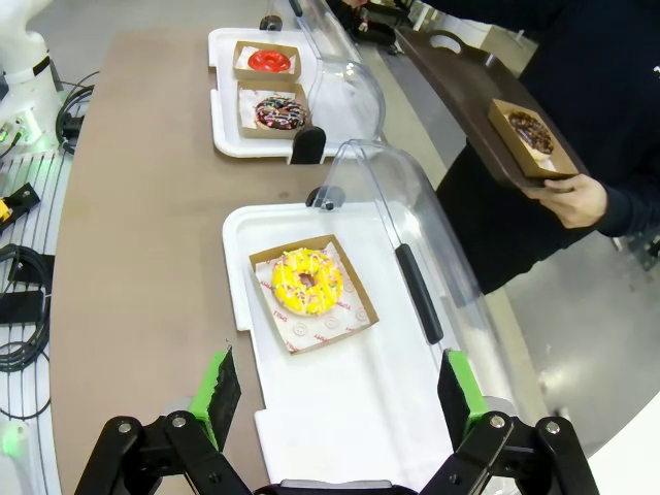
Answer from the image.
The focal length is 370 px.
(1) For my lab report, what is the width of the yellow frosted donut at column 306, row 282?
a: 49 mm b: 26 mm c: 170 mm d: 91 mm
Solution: d
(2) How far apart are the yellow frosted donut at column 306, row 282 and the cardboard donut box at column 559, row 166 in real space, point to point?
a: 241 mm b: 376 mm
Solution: b
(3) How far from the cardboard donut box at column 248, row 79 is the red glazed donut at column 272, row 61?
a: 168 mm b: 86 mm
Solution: b
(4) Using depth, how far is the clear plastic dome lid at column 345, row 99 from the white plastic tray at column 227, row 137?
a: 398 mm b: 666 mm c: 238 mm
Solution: c
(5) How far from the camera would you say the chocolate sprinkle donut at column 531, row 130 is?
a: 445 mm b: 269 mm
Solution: a
